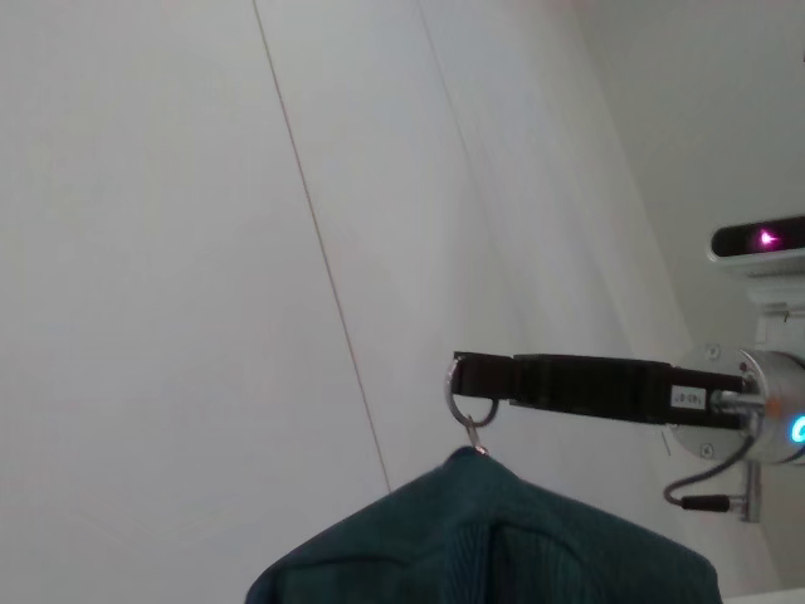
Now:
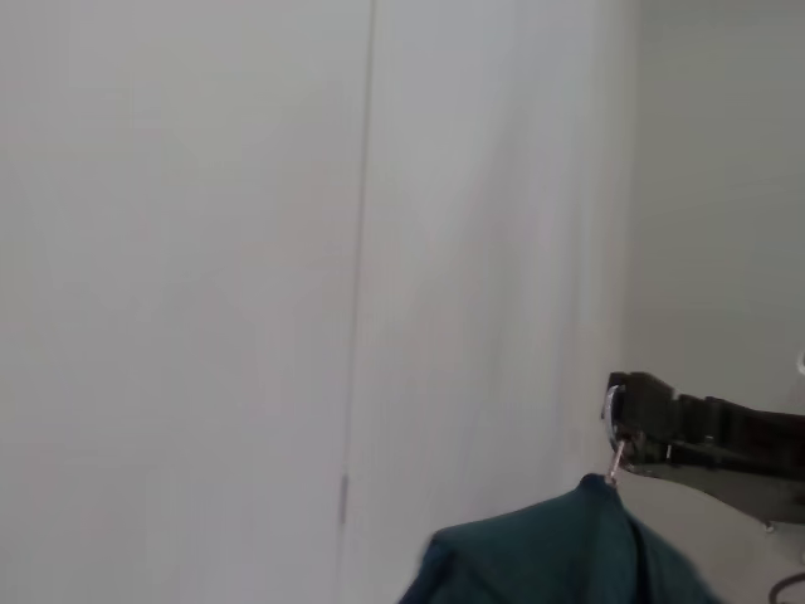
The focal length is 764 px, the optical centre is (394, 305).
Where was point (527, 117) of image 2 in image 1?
[486, 170]
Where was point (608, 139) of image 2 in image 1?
[589, 155]
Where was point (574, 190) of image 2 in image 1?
[567, 213]
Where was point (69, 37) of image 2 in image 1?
[27, 265]
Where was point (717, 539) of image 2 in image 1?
out of view
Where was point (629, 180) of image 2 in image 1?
[632, 182]
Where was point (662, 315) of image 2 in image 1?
[717, 292]
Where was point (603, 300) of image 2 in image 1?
[647, 300]
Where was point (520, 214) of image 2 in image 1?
[513, 254]
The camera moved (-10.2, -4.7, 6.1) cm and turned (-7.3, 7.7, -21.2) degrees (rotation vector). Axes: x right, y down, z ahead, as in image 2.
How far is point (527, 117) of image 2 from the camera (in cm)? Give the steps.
Match in image 1: (486, 170)
Lens distortion: small
Corrected for the turn = (486, 170) rotated by (7.3, -7.7, 21.2) degrees = (447, 96)
Disparity in x = 447 − 527 = -80 px
Pixels from centre = 447 − 394 = 53 px
Depth = (focal length × move right − pixels from centre × move ahead) ÷ disparity = (764 × (-10.2) − 53 × 6.1) ÷ (-80) = (-7792.8 − 323.3) ÷ (-80) = -8116.1 ÷ (-80) = 101.5 cm
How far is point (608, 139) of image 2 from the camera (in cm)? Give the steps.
Match in image 1: (589, 155)
Lens distortion: small
Corrected for the turn = (589, 155) rotated by (7.3, -7.7, 21.2) degrees = (547, 122)
Disparity in x = 547 − 608 = -61 px
Pixels from centre = 547 − 394 = 153 px
Depth = (focal length × move right − pixels from centre × move ahead) ÷ disparity = (764 × (-10.2) − 153 × 6.1) ÷ (-61) = (-7792.8 − 933.3) ÷ (-61) = -8726.1 ÷ (-61) = 143.1 cm
